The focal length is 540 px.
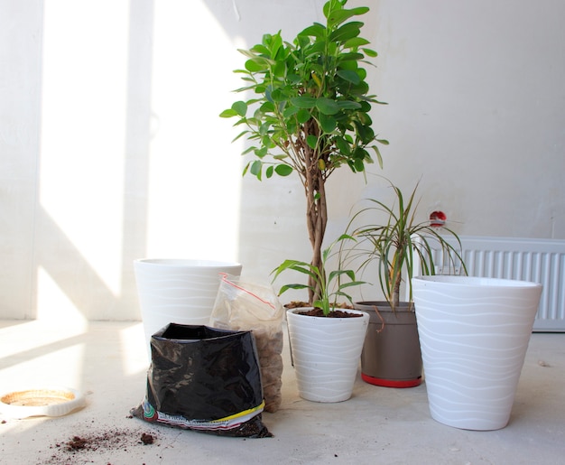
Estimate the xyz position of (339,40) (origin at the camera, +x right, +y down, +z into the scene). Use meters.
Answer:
(0.17, -0.57, 1.59)

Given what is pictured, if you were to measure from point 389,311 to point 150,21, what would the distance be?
1.84 meters

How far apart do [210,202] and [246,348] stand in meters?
1.52

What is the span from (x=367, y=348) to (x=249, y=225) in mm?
1126

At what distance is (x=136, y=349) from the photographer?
1.99m

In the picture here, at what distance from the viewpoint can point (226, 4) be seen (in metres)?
2.64

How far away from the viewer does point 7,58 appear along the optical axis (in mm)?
2500

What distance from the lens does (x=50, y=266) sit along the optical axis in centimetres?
254

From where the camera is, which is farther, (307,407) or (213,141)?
(213,141)

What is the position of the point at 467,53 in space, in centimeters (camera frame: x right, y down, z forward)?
(98, -95, 287)

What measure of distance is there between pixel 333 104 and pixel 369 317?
24.7 inches

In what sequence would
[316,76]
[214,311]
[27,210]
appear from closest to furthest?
[214,311] < [316,76] < [27,210]

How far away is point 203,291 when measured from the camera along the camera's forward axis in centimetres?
153

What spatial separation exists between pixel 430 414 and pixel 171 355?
67 centimetres

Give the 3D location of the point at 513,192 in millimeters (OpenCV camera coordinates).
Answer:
(1242, -214, 2916)

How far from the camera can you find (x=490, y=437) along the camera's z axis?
122cm

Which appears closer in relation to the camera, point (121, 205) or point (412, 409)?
point (412, 409)

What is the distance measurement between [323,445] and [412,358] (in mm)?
604

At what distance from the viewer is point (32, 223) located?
8.27 ft

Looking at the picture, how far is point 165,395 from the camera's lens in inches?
46.5

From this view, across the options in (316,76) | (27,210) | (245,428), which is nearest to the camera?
(245,428)

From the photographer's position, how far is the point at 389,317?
1646mm

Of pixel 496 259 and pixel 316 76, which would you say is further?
pixel 496 259
